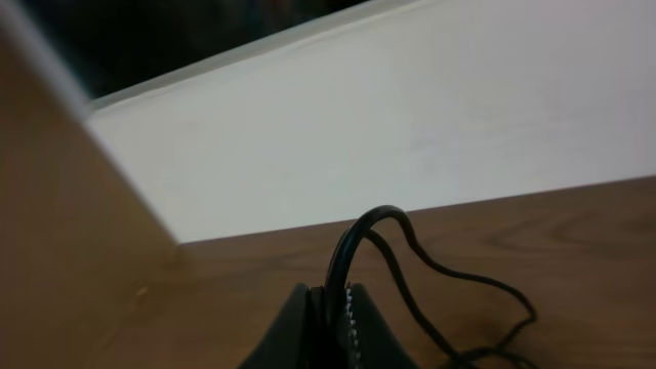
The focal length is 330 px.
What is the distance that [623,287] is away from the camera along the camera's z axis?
412 mm

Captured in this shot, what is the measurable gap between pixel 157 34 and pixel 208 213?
1.242 ft

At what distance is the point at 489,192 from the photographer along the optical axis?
0.600 metres

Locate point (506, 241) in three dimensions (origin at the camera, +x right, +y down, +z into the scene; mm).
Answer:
(279, 89, 525)

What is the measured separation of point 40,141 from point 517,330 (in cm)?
81.2

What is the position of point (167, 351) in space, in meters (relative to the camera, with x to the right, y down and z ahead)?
(-0.283, 0.288, 0.572)

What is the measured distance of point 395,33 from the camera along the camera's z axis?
475mm

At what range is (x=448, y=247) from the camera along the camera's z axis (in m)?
0.554

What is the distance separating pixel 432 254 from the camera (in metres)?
0.553

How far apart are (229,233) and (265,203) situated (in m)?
0.149

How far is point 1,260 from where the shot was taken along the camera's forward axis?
0.517 m

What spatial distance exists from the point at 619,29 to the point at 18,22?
94.1 cm

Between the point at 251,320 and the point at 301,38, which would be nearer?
the point at 301,38

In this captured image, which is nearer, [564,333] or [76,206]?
[564,333]

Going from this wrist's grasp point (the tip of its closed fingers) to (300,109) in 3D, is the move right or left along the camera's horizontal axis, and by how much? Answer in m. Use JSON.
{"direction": "left", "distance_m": 0.050}

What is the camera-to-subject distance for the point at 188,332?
59.2 cm

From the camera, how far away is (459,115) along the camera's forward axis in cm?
52.8

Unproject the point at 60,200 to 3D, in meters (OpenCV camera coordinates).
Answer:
(-0.495, 0.028, 0.604)

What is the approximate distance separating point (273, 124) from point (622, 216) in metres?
0.570

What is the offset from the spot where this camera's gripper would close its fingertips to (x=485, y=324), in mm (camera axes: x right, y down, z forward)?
(203, 148, 336)

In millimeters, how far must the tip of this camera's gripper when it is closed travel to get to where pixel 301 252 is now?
581

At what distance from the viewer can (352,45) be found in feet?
1.622

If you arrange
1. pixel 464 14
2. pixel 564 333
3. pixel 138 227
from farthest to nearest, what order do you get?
pixel 138 227 → pixel 464 14 → pixel 564 333

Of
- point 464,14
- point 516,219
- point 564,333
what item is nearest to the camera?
point 564,333

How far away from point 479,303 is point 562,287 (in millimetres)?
108

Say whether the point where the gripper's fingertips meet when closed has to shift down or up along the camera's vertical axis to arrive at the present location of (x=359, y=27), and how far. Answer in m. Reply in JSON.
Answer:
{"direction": "up", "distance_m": 0.262}

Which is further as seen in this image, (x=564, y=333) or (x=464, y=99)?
(x=464, y=99)
